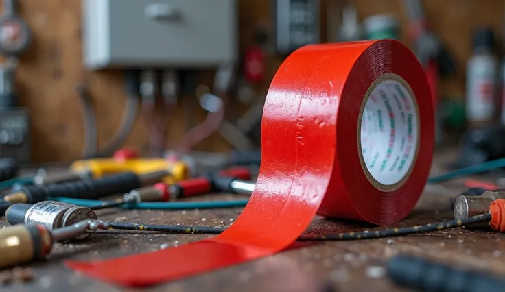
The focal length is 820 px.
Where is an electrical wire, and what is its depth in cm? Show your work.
Position in the image: (313, 238)
Opposite edges: (113, 227), (489, 219)
Apparent size = √((489 − 113)² + (227 − 219)²) = 376 px
Actual size ≈ 18.5 cm
Distance from the camera = focal length × actual size / apparent size = 820 × 18.5 / 376 = 40.3 cm
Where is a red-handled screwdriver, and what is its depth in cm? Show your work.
Position in the image: (184, 188)
Opposite edges: (91, 208), (249, 176)
Apparent size = √((249 − 91)² + (208 − 176)²) = 161 px
Actual size ≈ 10.3 cm
Distance from the camera = focal length × actual size / apparent size = 820 × 10.3 / 161 = 52.5 cm
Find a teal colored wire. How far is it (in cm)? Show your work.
Position in the image: (160, 204)
Opposite edges: (52, 199), (245, 204)
Apparent size = √((245 − 52)² + (204 − 199)²) = 193 px
Actual size ≈ 11.3 cm
Distance from the camera = focal length × actual size / apparent size = 820 × 11.3 / 193 = 48.0 cm
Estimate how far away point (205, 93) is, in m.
0.751
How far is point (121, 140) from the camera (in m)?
0.723
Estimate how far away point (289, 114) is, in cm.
41.6
